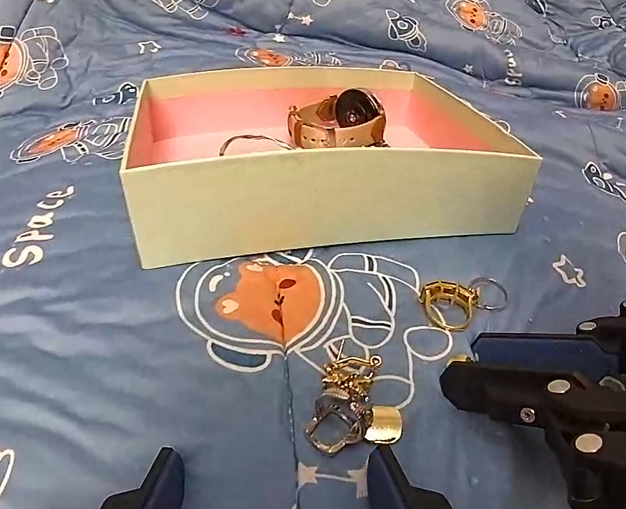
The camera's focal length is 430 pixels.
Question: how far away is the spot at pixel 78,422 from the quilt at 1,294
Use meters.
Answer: 0.089 metres.

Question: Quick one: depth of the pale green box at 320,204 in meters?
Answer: 0.183 metres.

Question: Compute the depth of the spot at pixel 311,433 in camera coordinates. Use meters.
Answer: 0.121 metres.

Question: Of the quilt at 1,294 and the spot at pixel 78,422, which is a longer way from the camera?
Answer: The quilt at 1,294.

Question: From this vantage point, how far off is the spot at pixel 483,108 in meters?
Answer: 0.353 metres.

